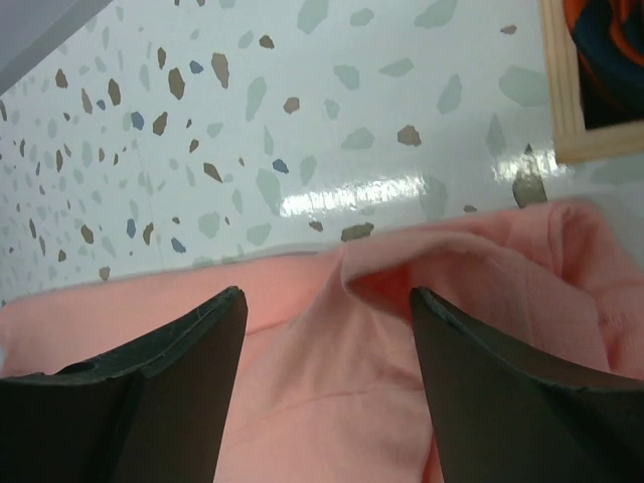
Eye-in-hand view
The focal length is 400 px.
Q: Tell the distance of the fingers tips to the fabric at pixel [329, 405]. Give it in cm. Tell me briefly.
A: Something like 6.5 cm.
